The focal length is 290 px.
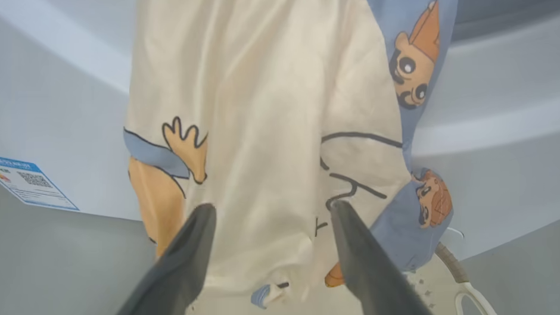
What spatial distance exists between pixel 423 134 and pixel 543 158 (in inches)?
3.81

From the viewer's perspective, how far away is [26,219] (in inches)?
14.34

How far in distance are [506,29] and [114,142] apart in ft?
0.886

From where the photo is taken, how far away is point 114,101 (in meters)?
0.190

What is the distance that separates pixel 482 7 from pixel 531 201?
22.4cm

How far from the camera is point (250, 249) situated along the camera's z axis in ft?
0.538

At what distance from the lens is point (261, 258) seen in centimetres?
16.5

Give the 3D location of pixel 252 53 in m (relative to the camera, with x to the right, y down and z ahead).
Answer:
(-0.013, -0.047, 0.134)

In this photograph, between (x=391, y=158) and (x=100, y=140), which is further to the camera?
(x=100, y=140)

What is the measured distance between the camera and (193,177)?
14.9 centimetres

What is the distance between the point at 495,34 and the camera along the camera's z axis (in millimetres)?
158

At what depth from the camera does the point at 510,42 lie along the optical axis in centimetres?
16.4

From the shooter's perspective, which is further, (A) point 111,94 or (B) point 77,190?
(B) point 77,190

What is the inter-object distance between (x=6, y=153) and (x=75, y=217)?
0.484 ft

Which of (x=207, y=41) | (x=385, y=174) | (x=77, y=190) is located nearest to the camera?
(x=207, y=41)

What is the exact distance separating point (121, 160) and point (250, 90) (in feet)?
0.557

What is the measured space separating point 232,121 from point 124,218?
311 mm

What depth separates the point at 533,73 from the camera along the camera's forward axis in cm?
17.6

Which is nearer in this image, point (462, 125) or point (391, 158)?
point (391, 158)

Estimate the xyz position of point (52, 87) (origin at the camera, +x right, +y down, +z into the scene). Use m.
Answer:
(-0.144, -0.044, 0.182)

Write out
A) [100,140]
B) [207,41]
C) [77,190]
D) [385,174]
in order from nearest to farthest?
[207,41], [385,174], [100,140], [77,190]

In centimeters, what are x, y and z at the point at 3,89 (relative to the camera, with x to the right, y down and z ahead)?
(-18.3, -4.5, 18.7)

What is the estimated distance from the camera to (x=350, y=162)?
16.4 cm
